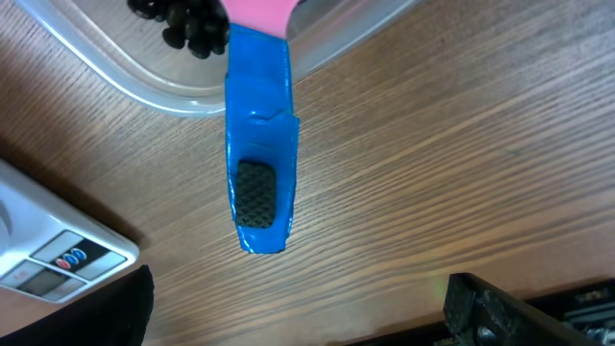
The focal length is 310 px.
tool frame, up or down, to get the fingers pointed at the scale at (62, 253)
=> Shift down.
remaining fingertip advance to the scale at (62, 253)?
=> Close to 13.9 centimetres.
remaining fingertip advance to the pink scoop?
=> Close to 2.9 centimetres.
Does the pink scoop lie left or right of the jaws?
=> From what I can see, left.
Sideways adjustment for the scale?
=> 20.9 centimetres to the left, approximately.
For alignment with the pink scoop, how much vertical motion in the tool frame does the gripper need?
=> Around 7.5 centimetres up, I think.
